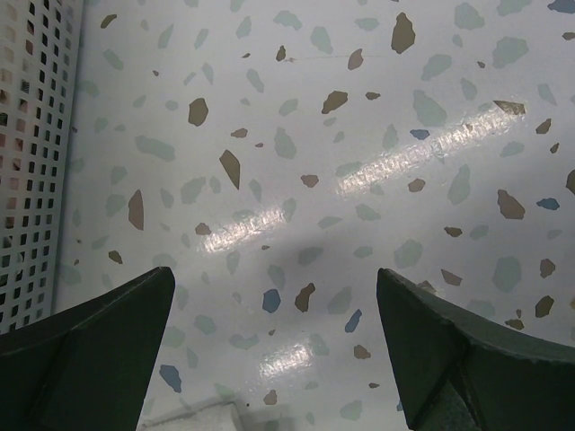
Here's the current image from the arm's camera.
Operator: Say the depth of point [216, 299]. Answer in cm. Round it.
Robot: 23 centimetres
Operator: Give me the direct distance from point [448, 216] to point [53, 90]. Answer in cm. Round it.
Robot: 25 centimetres
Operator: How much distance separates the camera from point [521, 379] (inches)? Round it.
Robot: 2 inches
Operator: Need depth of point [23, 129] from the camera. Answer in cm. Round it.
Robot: 19 centimetres
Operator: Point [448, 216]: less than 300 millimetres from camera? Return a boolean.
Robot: True
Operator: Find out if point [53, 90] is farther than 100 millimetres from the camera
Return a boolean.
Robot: True
